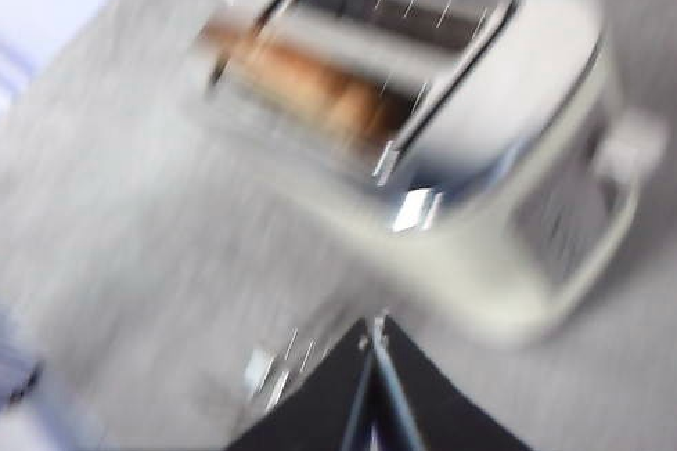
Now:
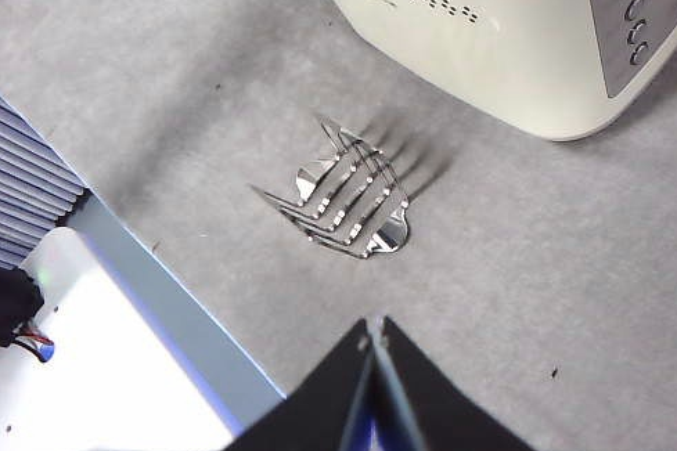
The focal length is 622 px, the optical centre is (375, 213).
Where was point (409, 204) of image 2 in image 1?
hidden
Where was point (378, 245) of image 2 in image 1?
hidden
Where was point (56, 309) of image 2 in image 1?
out of view
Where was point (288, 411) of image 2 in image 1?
on the gripper
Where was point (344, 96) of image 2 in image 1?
[299, 278]
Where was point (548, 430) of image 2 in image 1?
out of view
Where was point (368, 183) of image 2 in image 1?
hidden
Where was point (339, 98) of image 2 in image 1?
[295, 281]
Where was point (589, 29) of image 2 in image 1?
[515, 254]
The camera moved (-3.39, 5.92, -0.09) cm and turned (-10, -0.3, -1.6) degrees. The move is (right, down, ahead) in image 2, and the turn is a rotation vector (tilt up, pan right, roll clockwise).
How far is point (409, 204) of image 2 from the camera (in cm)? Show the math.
In image 1: hidden, so can't triangulate
Depth by eye ~ 45.8 cm
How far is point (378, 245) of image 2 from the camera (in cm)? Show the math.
In image 1: hidden, so can't triangulate
Depth by eye ~ 45.7 cm
